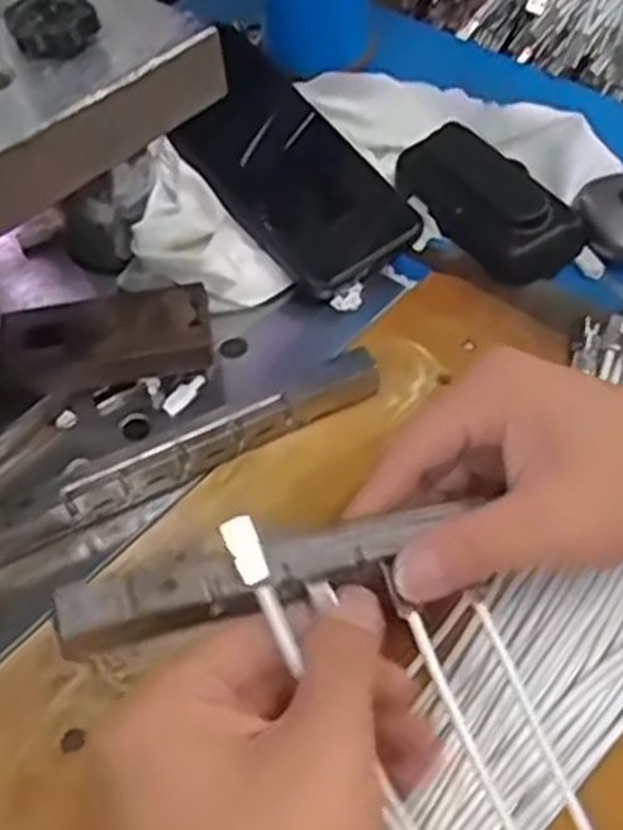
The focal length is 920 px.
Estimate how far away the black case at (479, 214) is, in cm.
47.6
